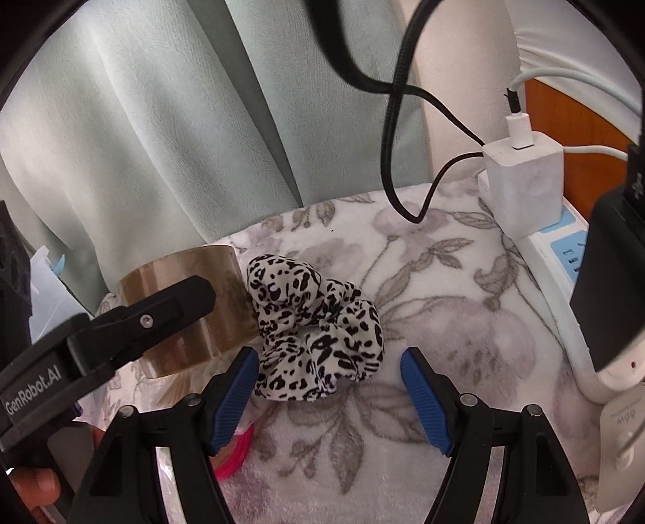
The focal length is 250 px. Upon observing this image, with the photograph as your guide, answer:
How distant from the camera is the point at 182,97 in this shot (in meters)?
0.114

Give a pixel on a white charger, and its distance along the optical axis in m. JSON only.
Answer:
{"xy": [524, 177], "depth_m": 0.081}

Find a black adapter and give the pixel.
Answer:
(613,282)

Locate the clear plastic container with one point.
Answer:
(44, 282)

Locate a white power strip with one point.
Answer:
[564,258]

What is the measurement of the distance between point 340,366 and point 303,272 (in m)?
0.054

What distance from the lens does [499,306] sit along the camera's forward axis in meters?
0.112

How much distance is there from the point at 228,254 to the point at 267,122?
0.111 meters

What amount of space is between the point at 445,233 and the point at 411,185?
8.1 cm

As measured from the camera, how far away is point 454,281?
133 millimetres

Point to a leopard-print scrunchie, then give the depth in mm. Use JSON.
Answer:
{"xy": [319, 322], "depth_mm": 127}

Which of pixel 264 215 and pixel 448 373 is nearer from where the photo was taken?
pixel 448 373

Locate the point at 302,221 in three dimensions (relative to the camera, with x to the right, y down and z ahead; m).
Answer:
(-0.022, -0.056, 0.219)

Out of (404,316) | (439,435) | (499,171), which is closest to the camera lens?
(439,435)

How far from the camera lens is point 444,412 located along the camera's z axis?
64mm

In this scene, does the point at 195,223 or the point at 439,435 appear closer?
the point at 439,435

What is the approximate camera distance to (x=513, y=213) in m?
0.097

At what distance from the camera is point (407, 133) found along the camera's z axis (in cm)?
17.8

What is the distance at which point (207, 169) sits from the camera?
170 millimetres

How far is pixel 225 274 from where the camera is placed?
11.6 cm

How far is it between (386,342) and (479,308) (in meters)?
0.055

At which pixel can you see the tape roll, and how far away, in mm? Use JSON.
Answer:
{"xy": [226, 302], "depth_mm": 114}

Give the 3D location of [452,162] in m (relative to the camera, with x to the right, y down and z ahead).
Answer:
(0.092, -0.090, 0.150)
